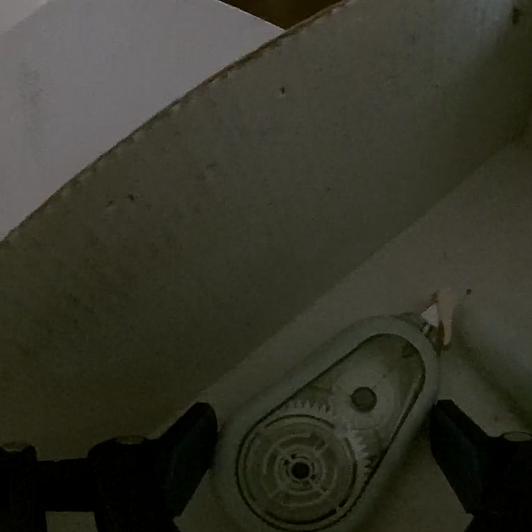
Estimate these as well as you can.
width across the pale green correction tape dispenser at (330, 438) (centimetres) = 4.5
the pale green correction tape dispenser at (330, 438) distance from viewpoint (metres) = 0.149
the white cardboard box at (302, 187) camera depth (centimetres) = 13.5
